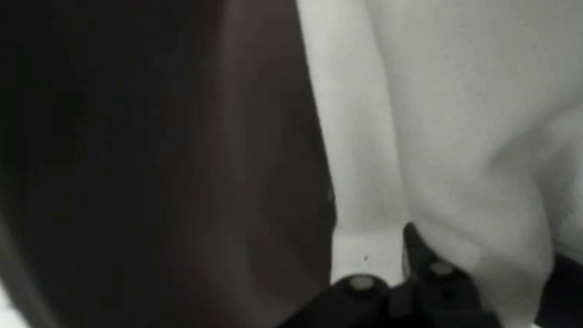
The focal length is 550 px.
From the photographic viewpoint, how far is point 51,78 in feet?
0.447

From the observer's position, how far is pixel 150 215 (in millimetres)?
168

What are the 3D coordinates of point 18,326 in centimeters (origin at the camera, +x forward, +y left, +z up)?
(22.7, 10.3, -6.3)

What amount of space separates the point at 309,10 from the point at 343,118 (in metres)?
0.030

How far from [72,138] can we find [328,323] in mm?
81

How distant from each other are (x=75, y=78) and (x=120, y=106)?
0.050 feet

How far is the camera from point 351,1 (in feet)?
0.459

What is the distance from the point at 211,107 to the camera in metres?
0.167

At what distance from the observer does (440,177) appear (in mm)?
131

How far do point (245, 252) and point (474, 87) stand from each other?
0.097 m

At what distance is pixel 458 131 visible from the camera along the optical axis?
0.126 m

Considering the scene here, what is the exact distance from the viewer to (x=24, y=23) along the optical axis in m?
0.126

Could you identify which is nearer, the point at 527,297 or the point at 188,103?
the point at 527,297

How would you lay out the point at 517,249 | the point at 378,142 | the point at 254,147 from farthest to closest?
1. the point at 254,147
2. the point at 378,142
3. the point at 517,249

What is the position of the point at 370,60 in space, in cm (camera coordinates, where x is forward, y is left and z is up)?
(14.5, -2.1, 2.7)

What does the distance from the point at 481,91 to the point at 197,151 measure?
8.7 centimetres

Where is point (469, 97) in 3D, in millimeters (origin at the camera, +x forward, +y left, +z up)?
(124, -41, 15)

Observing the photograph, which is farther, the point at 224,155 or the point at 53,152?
the point at 224,155

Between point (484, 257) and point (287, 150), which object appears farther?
point (287, 150)

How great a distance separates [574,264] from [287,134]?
88 millimetres

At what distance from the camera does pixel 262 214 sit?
184 millimetres

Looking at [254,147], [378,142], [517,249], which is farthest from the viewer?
[254,147]

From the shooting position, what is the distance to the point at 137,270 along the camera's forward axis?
0.539 ft
